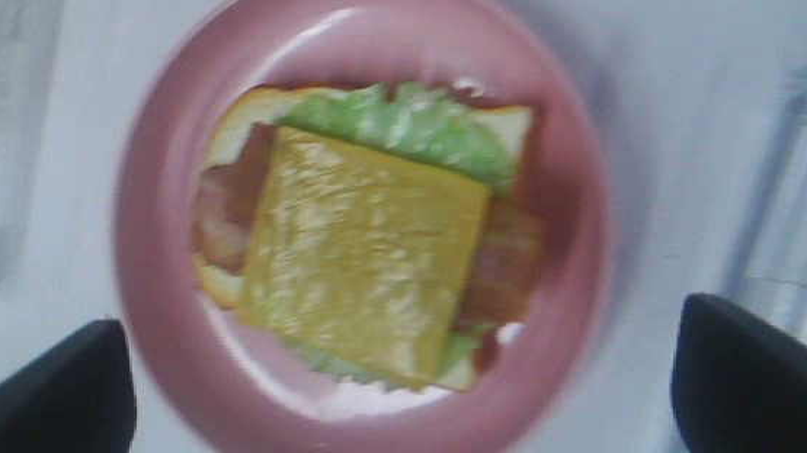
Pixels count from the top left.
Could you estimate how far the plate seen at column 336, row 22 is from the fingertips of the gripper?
7.6 in

